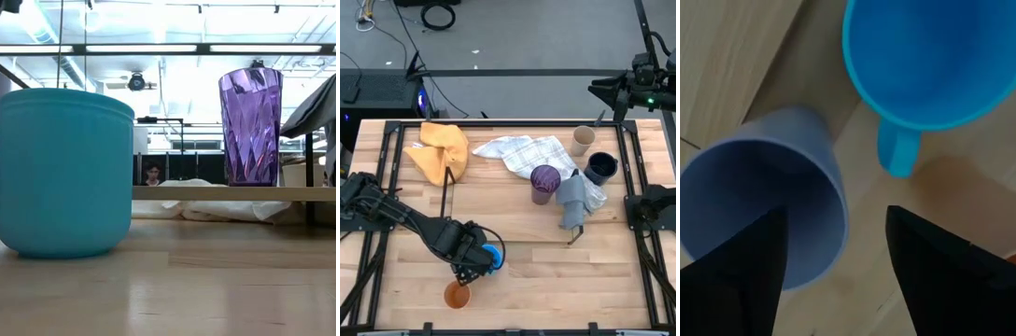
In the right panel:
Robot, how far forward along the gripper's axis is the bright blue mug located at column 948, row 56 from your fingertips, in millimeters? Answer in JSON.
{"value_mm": 129}
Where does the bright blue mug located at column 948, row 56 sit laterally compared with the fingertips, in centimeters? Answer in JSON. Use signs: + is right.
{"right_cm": 8}
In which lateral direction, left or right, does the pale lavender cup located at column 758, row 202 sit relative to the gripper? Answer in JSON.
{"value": "left"}
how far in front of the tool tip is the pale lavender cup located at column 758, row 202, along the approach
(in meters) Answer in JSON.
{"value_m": 0.09}
